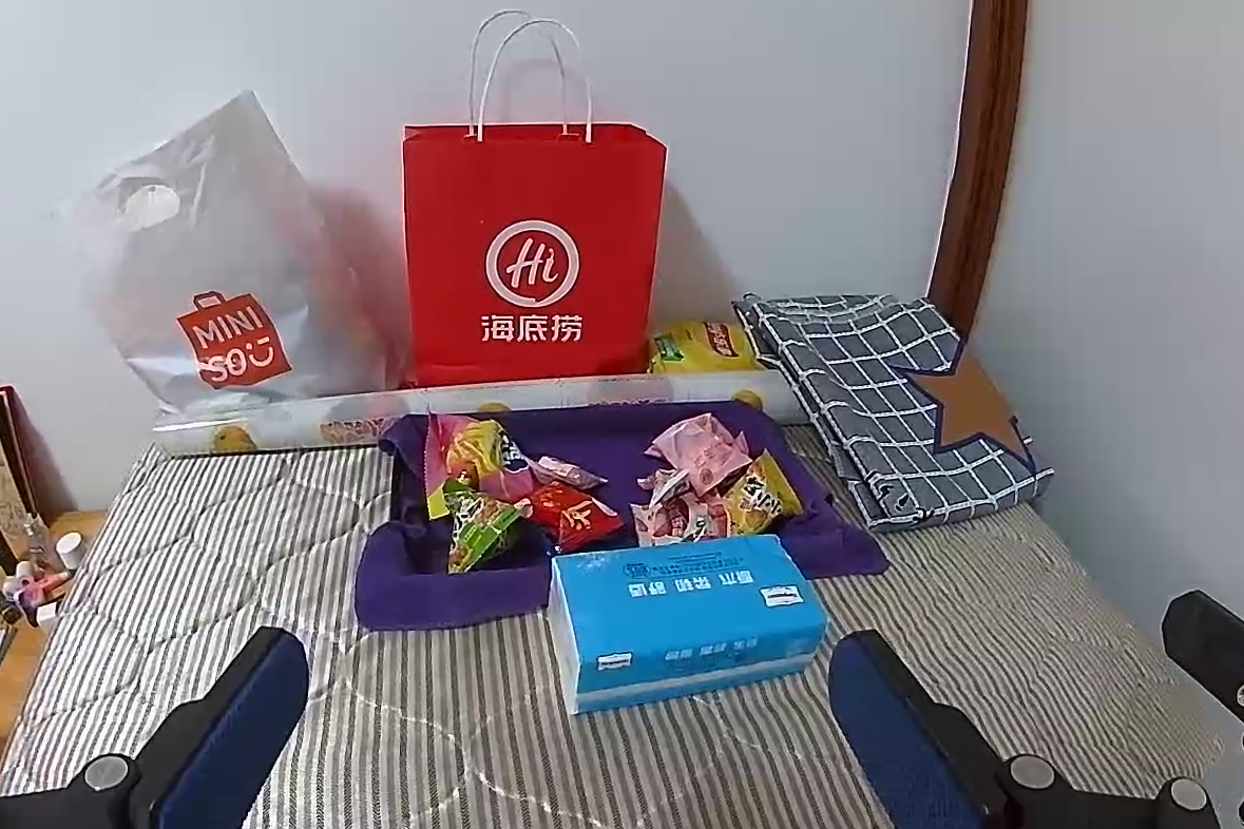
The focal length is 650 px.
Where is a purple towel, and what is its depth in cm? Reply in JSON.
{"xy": [406, 587], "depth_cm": 40.0}
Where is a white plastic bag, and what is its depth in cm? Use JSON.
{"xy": [218, 283], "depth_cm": 48.4}
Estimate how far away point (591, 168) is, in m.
0.524
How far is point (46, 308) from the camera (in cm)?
58.4
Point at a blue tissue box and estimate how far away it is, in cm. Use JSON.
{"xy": [664, 621], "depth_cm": 35.3}
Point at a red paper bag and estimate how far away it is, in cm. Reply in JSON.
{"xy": [529, 226], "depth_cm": 55.2}
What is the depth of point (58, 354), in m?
0.620
